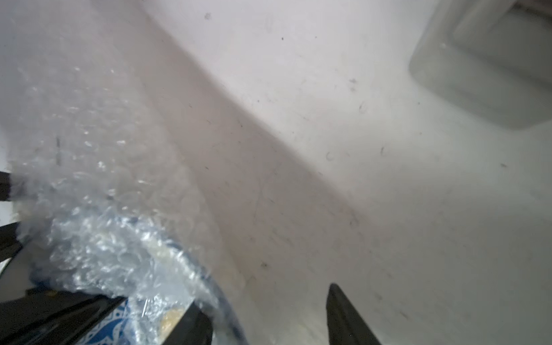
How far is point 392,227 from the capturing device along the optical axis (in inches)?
3.98

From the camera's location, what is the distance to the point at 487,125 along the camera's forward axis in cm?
9.2

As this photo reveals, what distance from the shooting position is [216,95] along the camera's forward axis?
0.401 feet

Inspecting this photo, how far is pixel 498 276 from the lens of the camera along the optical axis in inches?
3.62

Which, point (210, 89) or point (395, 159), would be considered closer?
point (395, 159)

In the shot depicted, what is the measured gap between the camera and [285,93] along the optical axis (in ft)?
0.37

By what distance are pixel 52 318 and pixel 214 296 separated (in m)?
0.06

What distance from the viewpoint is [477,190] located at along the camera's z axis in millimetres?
93

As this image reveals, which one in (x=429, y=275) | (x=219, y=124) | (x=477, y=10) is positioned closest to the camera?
(x=477, y=10)

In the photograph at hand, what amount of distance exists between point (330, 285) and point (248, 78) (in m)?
0.10

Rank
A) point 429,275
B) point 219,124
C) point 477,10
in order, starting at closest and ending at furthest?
point 477,10 → point 429,275 → point 219,124

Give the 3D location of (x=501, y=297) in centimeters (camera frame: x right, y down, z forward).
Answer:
(8.9, 4.6, 9.2)

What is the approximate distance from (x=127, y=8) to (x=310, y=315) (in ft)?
0.65

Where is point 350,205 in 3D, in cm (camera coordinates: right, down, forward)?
(3.4, 1.4, 10.5)

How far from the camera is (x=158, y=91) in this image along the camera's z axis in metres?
0.13

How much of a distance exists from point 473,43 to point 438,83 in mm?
20

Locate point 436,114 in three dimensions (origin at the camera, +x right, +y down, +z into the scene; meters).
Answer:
(0.068, -0.023, 0.096)

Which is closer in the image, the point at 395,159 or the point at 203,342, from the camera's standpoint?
the point at 203,342

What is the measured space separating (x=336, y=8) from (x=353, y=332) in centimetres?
12.4

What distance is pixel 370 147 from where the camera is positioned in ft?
0.34

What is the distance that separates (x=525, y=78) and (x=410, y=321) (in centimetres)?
9.4

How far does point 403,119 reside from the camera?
0.10m
